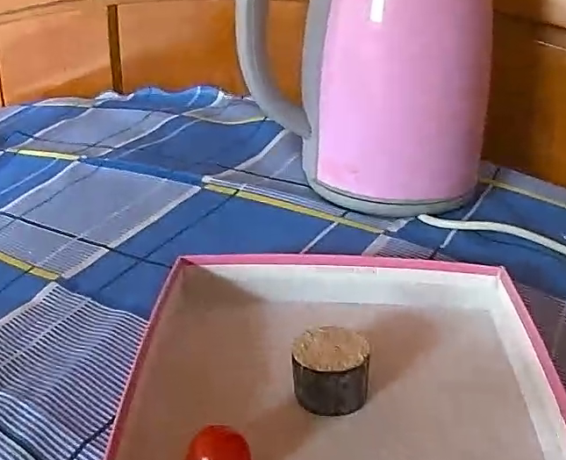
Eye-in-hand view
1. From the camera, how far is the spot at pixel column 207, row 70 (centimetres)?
70
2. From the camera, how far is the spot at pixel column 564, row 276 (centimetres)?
33
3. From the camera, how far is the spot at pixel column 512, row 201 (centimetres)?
43
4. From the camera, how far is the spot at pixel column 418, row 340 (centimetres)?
27
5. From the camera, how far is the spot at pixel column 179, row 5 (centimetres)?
68
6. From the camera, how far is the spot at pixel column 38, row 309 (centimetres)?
32
